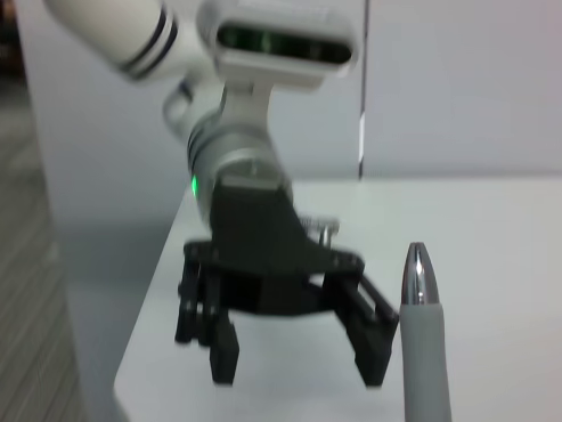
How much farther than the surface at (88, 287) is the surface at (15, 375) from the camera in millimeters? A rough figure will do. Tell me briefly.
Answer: 802 mm more distance.
